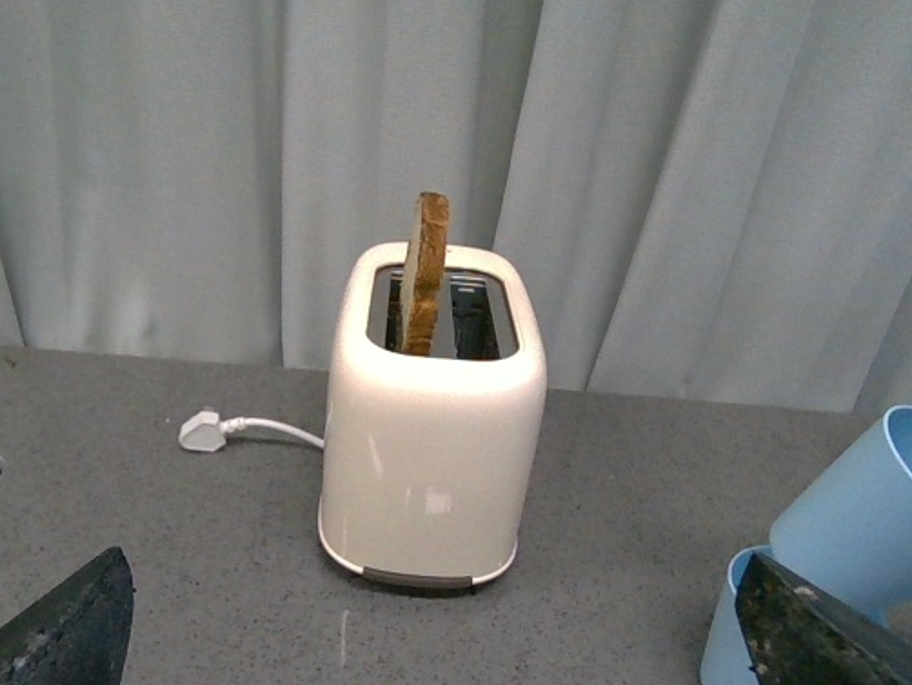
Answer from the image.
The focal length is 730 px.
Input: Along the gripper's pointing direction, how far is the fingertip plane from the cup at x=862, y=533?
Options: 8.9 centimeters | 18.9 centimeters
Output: 18.9 centimeters
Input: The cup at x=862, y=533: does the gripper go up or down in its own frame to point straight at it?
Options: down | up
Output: down
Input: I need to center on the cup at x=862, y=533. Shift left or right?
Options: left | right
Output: right
